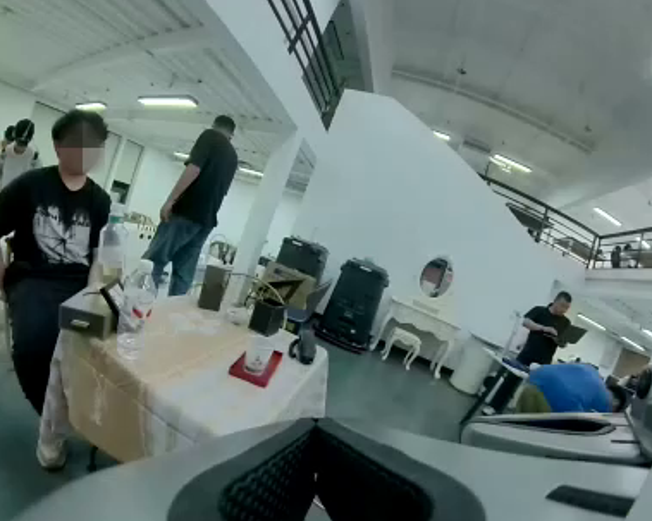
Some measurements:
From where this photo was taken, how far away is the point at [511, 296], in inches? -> ~130.4 inches
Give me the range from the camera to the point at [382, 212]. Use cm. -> ~361.0 centimetres
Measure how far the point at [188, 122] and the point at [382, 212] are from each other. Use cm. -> ~346.3 centimetres
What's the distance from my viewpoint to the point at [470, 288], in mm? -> ~3407 millimetres
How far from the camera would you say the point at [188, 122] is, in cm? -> ~382.2 centimetres
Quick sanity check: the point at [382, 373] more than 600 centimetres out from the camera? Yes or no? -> no
